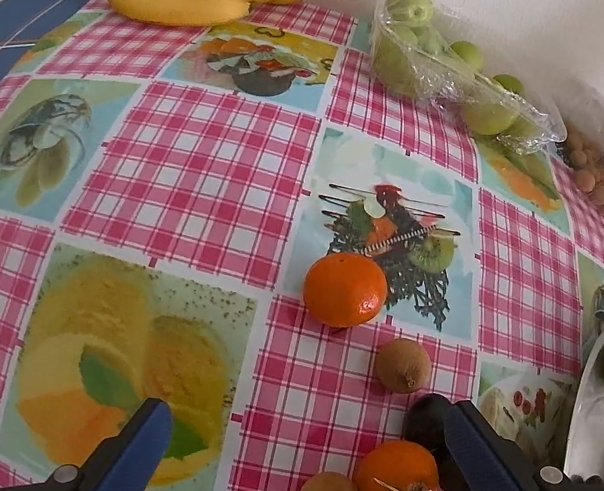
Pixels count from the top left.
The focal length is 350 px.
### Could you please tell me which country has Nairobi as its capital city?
Kenya

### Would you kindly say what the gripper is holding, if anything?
The gripper isn't holding anything.

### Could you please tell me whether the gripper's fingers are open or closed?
The gripper's fingers are open, with a wide gap between them.

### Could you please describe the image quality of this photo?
The photo is fairly clear and evenly lit, though a little soft and grainy.

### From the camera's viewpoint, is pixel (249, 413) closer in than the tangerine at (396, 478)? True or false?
false

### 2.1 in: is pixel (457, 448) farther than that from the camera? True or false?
true

